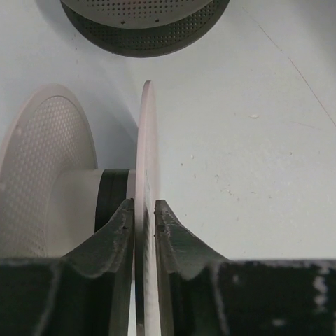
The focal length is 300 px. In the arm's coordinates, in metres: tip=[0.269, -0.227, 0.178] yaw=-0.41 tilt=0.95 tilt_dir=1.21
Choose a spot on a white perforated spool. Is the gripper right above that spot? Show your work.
White perforated spool: at (38, 182)
Spot straight below the gripper: (158, 199)
Gap right in the image ≈ -0.064 m
Gap up in the image ≈ 0.012 m
Image right, in the arm's axes = (cos(yaw), sin(yaw)) = (cos(-0.41), sin(-0.41)) = (0.917, -0.399)
Image up, in the arm's axes = (-sin(yaw), cos(yaw)) = (0.399, 0.917)
Move = gap right * image right + gap up * image up = -0.064 * (0.917, -0.399) + 0.012 * (0.399, 0.917) = (-0.054, 0.037) m
New position = tip + move = (0.269, -0.227) + (-0.054, 0.037) = (0.215, -0.190) m
Distance to move = sqrt((-0.054)^2 + 0.037^2) = 0.065 m
Lined up (within 0.02 m)? 0.065 >= 0.02, so no
